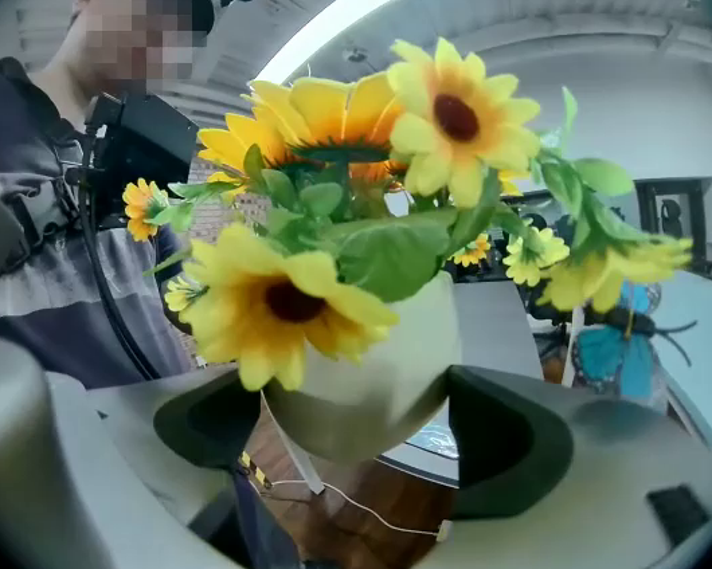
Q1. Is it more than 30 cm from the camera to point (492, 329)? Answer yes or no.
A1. yes

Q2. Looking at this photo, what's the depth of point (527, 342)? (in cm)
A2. 51.2 cm

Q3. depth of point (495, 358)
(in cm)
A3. 49.4 cm

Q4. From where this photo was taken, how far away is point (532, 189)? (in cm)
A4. 132.1 cm

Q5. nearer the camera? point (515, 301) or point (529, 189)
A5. point (515, 301)

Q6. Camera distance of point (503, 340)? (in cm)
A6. 56.6 cm

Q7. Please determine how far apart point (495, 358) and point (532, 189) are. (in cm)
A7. 176.0 cm

